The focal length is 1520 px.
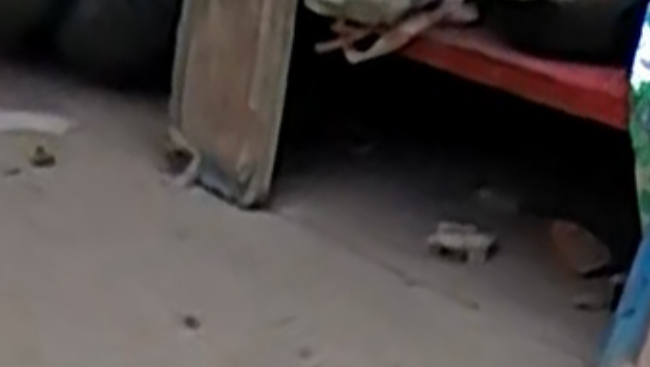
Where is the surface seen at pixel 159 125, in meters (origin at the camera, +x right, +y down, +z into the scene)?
(-0.199, -0.070, 1.859)

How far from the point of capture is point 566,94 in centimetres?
136.4

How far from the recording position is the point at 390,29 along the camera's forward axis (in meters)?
1.444

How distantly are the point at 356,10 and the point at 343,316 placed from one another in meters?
0.286

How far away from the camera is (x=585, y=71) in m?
1.319

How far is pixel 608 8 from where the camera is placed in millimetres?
1323

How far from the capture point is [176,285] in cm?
152.4

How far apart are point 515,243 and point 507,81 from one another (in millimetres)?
208

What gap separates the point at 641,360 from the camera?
1.171 m

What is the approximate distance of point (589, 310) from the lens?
1373 mm

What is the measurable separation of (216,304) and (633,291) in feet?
1.429

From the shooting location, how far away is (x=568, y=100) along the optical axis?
4.513ft

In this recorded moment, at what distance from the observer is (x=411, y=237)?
156.1 cm

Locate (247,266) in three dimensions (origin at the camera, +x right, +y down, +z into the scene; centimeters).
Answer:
(-7.8, 8.4, 154.5)

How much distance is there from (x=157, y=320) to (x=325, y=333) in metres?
0.152

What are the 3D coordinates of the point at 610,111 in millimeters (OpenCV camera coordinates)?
(257, -65, 1360)
